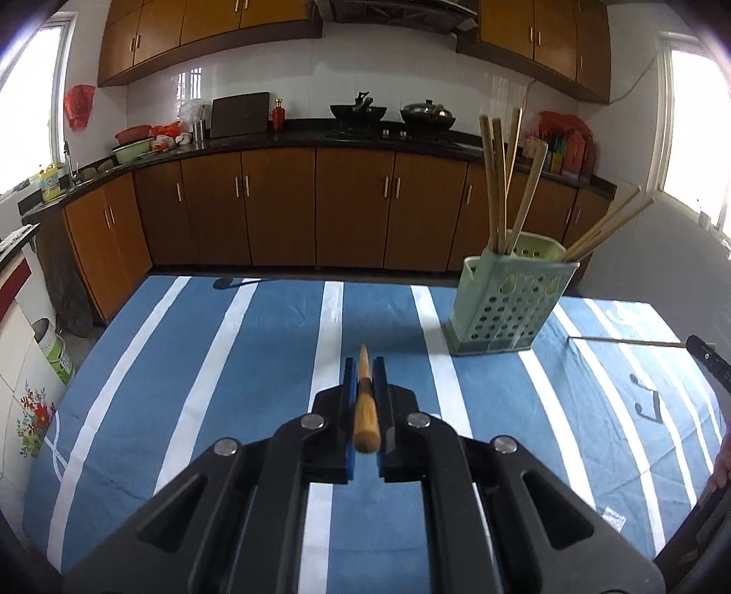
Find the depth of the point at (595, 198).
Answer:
126.8 centimetres.
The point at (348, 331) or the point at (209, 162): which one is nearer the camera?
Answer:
The point at (348, 331).
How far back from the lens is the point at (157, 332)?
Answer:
30.0 centimetres.
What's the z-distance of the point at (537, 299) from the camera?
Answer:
27.6 centimetres.
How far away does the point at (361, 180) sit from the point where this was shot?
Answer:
127.0 centimetres.
